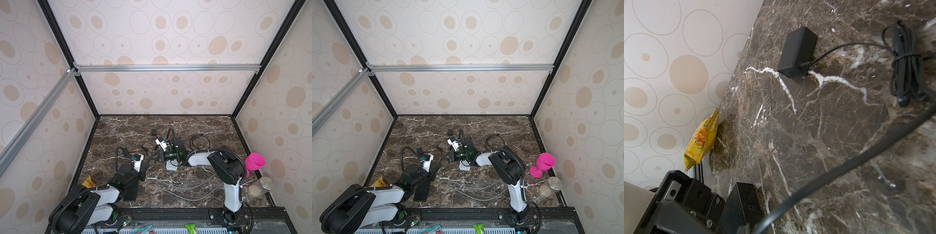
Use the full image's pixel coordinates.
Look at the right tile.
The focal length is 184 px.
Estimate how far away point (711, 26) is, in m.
0.483
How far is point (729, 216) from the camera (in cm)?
25.1
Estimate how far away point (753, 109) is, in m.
0.331
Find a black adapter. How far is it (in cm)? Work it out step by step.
Pixel: (797, 53)
Endpoints: (783, 47), (812, 57)
Apparent span = √((812 - 783)² + (57 - 47)²) = 31 px
Actual span ≈ 3.9 cm
Depth = focal length · actual span / apparent span = 184 · 3.9 / 31 = 23.1 cm
